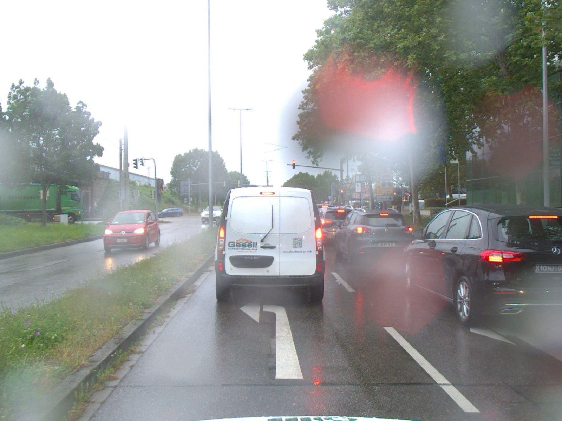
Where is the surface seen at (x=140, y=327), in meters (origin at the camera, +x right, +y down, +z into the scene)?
(-1.62, 1.29, 6.56)

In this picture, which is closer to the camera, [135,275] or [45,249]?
[135,275]

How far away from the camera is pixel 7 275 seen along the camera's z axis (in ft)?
46.5

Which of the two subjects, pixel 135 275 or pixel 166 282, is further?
pixel 135 275

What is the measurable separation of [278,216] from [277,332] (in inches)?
65.4

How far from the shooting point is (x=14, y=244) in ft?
74.5

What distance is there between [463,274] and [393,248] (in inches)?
274

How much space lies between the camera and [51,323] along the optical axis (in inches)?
230

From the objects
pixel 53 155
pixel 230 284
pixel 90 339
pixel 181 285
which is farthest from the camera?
pixel 53 155

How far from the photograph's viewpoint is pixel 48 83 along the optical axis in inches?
1342

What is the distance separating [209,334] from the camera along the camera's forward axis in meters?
8.51

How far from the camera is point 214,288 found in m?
8.63

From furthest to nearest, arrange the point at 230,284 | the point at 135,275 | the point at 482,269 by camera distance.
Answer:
the point at 135,275, the point at 230,284, the point at 482,269

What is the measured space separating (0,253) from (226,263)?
1532 centimetres

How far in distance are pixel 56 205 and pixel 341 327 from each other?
170 feet

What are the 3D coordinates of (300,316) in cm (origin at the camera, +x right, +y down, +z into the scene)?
(29, 148, 828)

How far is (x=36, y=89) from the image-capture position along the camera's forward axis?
1361 inches

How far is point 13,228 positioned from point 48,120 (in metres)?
6.46

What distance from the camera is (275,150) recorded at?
872cm

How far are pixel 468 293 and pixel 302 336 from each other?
253 cm

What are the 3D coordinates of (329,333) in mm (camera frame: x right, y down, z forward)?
(735, 1768, 8560)

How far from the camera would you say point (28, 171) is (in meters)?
37.5

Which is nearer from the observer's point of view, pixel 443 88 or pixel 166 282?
pixel 166 282
